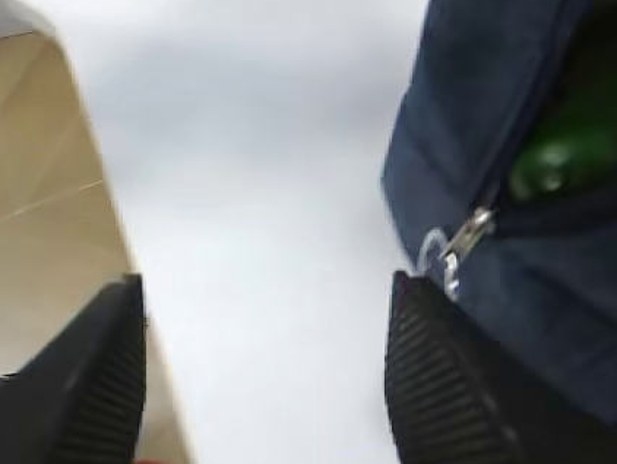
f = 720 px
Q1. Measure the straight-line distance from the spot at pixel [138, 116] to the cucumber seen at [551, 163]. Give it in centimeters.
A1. 19.7 centimeters

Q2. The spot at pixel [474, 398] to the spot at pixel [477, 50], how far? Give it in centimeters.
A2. 9.6 centimeters

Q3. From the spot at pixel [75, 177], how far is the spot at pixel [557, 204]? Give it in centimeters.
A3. 106.1 centimeters

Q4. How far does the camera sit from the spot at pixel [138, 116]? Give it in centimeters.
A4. 31.5 centimeters

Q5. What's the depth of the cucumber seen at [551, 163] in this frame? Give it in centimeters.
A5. 17.6 centimeters

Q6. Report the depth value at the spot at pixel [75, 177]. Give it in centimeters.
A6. 114.2 centimeters

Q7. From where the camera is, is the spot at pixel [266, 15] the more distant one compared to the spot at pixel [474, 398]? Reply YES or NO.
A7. YES

